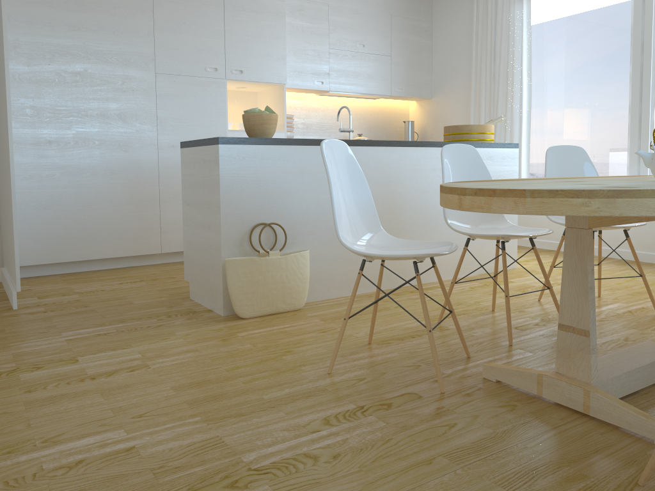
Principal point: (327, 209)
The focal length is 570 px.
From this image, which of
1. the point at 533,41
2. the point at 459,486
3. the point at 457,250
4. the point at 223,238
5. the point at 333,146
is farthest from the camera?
the point at 533,41

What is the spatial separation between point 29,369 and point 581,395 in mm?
2035

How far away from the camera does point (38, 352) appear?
2449 mm

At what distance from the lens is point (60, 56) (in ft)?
13.6

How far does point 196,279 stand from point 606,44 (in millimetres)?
3914

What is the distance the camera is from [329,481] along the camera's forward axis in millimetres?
1422

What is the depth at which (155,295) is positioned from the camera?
352 centimetres

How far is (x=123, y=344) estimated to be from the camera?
255cm

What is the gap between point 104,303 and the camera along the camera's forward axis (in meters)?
3.34

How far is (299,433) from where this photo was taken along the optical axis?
5.50ft

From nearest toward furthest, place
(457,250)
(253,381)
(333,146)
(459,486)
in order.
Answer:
(459,486) → (253,381) → (333,146) → (457,250)

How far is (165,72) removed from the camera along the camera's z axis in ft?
15.0

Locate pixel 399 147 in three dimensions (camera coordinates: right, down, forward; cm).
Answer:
(46, -40, 362)

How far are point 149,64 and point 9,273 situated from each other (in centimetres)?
190

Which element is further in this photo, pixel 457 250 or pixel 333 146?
pixel 457 250

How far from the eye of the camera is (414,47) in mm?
6248

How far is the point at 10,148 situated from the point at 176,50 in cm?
182

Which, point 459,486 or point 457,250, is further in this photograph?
point 457,250

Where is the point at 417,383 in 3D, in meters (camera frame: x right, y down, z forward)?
(0.33, 0.63, 2.05)

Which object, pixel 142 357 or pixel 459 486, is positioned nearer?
pixel 459 486

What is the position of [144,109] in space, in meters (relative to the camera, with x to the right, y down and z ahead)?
(-1.45, -0.80, 4.49)

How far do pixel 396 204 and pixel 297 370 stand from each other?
65.7 inches

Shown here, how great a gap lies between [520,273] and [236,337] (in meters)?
2.34
